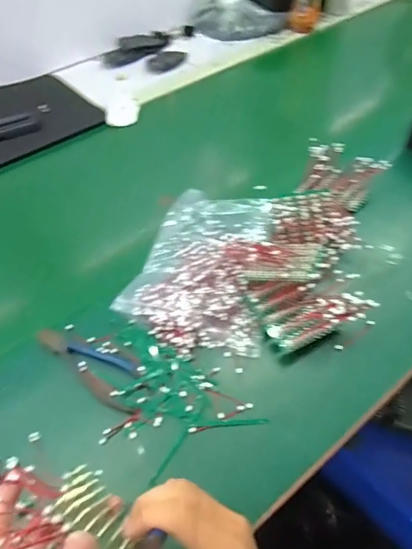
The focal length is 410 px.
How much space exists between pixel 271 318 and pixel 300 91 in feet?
2.614

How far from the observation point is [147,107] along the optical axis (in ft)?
2.760

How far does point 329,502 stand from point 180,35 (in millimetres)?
1131

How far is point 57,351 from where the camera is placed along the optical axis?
18.01 inches

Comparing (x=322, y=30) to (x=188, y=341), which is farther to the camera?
(x=322, y=30)

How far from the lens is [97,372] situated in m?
0.443

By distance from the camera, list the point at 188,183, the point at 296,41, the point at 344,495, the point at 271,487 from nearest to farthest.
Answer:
the point at 271,487 → the point at 344,495 → the point at 188,183 → the point at 296,41

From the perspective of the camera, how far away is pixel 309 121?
3.554 feet

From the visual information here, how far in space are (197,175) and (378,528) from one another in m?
0.778

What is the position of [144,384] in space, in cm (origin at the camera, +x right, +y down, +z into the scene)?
(-6.5, 11.6, 42.9)

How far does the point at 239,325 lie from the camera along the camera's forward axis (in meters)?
0.468

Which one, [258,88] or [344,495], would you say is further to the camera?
[258,88]

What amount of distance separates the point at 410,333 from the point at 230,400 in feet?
0.759

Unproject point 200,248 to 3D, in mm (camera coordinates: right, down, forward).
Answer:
(-7, -35, 535)

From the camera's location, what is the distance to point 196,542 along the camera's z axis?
0.804 ft

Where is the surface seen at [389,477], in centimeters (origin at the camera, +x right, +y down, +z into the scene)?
(32.3, 35.8, 71.5)

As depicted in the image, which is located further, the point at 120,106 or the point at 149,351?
the point at 120,106

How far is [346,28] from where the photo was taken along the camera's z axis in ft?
3.377

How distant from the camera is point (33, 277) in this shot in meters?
0.732

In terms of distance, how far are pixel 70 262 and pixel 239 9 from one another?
816 millimetres

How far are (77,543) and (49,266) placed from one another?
59.3 cm

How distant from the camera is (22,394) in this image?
0.434 m

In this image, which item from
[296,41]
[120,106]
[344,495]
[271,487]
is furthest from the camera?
[296,41]
